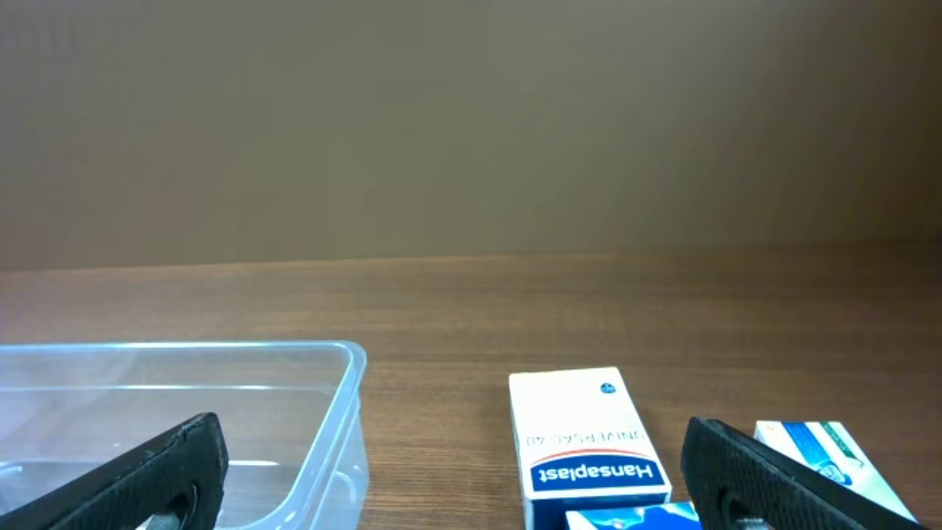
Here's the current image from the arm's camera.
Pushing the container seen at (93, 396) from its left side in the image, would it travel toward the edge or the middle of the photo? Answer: the middle
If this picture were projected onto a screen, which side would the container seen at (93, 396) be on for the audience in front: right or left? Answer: left
